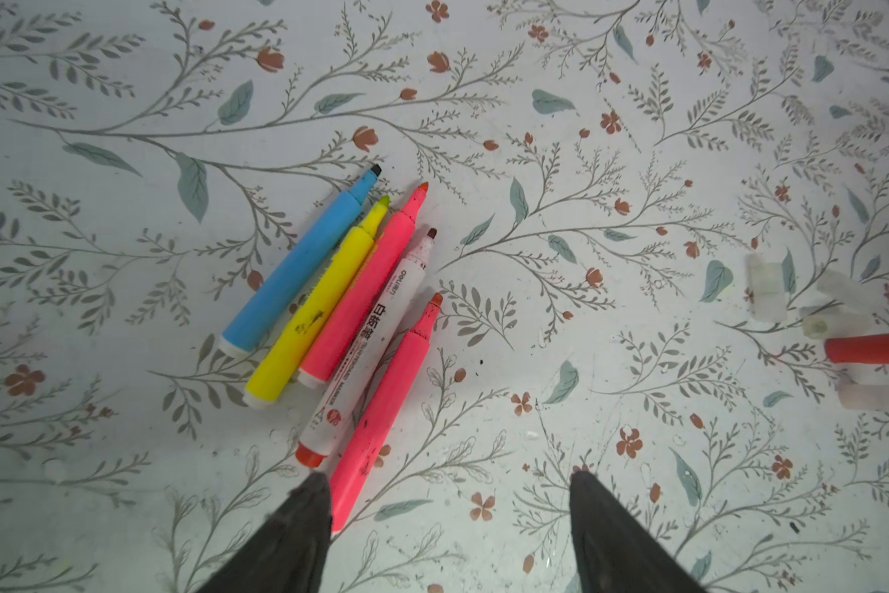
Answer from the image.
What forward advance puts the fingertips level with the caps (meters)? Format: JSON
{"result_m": 0.141}

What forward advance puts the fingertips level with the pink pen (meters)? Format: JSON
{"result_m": 0.070}

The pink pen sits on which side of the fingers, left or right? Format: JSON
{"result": "left"}

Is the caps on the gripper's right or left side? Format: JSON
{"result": "right"}

